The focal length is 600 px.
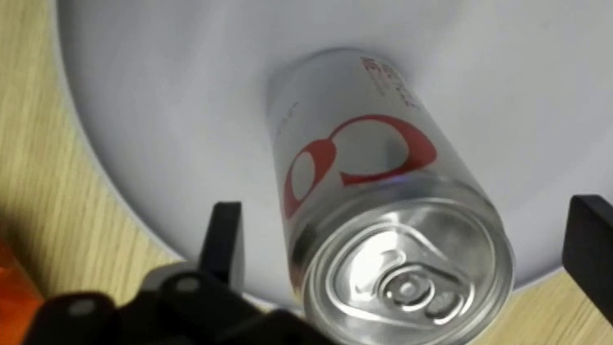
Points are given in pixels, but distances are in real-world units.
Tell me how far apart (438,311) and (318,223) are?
40 millimetres

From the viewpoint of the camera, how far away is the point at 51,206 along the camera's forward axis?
24.4 cm

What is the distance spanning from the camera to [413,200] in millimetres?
137

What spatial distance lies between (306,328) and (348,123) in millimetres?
86

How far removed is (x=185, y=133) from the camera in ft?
0.761

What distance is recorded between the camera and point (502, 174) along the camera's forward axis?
266 millimetres

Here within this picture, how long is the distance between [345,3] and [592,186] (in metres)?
0.143

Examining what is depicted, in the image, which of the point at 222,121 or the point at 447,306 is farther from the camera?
the point at 222,121

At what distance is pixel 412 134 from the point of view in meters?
0.161

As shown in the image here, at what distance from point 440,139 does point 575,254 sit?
0.045 metres

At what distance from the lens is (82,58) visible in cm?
20.6

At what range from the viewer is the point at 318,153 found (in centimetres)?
16.5

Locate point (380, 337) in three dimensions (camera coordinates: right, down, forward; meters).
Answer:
(0.019, 0.043, 0.159)

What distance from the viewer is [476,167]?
26.2 centimetres

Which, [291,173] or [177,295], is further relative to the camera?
[291,173]

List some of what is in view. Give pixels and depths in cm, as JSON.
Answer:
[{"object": "silver can", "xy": [364, 195], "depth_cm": 14.1}, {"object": "round grey plate", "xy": [189, 46], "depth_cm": 21.7}]

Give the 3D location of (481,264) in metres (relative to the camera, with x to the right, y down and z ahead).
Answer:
(0.043, 0.022, 0.149)
